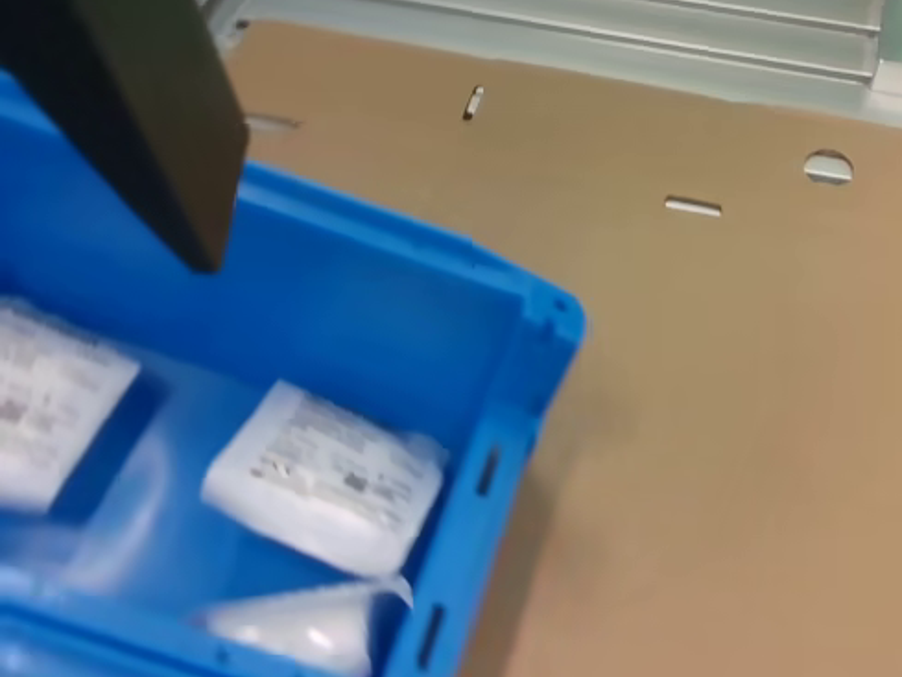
the white packet @ (x=321, y=482) depth (from camera) = 15.5 in
the white packet @ (x=321, y=482) width = 2.8 in
